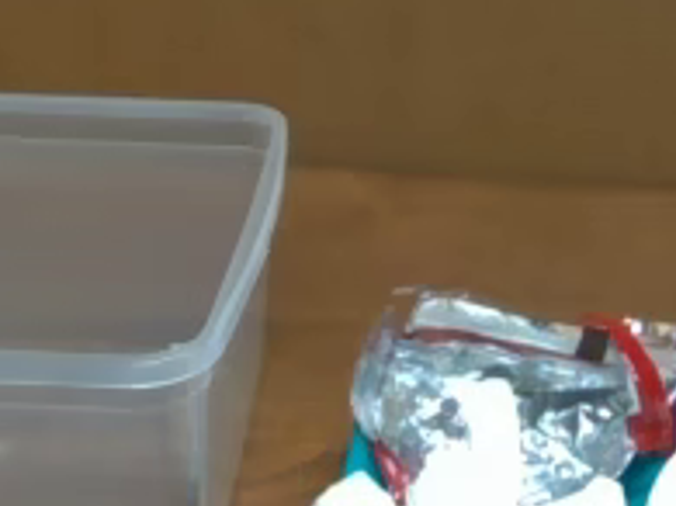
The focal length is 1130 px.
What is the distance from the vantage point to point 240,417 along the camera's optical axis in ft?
1.227

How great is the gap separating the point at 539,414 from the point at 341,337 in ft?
0.459

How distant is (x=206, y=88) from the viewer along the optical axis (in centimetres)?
63.3

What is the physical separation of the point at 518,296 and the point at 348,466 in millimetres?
162

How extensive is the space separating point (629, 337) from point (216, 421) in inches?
5.49

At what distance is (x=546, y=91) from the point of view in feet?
1.980

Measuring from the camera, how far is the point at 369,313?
1.602 ft

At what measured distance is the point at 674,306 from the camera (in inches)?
19.54

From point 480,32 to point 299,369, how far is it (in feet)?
0.771

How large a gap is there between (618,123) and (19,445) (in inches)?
16.27

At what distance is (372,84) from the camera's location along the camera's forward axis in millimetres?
617

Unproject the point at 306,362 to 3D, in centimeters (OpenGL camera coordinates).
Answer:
(-1.2, -4.4, -45.3)

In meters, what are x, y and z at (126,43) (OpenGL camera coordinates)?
(-0.116, 0.115, -0.628)

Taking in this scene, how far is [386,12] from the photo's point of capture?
23.57 inches

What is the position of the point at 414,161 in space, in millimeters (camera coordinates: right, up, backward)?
(43, 51, -633)

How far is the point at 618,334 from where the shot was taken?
362 millimetres

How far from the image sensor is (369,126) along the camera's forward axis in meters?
0.627

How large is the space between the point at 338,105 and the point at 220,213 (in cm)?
20.5
